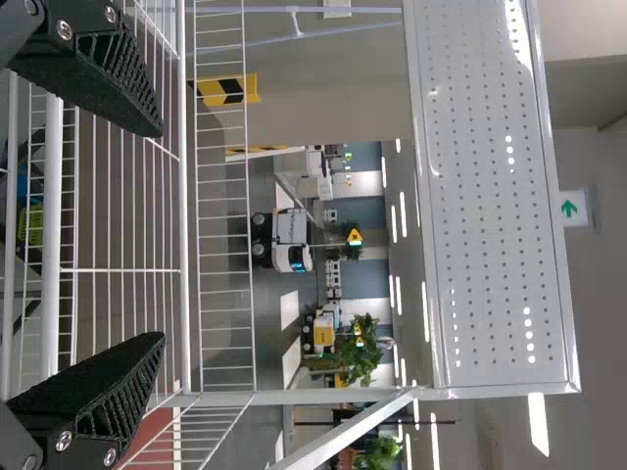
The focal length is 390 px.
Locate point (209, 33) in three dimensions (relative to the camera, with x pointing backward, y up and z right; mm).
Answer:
(-1714, 893, -486)

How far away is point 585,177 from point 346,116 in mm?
1597

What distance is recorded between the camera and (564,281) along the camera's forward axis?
52.4 centimetres

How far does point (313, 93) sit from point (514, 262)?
4.491ft

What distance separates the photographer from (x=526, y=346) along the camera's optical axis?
0.517m

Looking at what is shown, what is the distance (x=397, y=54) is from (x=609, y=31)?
2.764ft

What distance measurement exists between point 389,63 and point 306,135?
0.710 meters

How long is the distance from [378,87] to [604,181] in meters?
1.543

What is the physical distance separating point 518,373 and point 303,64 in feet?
4.896

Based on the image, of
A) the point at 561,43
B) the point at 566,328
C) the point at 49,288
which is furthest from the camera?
the point at 561,43

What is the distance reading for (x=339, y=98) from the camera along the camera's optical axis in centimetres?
175.9

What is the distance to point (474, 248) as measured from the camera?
1.746 feet

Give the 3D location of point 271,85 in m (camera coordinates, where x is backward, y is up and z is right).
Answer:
(-1.650, 0.632, -0.197)

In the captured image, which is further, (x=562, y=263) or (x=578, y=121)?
(x=578, y=121)

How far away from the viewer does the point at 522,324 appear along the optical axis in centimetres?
51.9

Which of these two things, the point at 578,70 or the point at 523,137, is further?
the point at 578,70

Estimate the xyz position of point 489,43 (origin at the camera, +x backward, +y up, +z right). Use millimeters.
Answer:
(-560, 278, 251)

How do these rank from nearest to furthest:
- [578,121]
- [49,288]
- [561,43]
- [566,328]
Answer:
[49,288], [566,328], [561,43], [578,121]

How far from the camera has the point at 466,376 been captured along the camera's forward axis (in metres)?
0.516

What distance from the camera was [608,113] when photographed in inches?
81.24

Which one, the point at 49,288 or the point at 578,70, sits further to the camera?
the point at 578,70

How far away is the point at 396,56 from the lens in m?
1.610

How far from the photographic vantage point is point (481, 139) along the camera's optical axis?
0.548 m
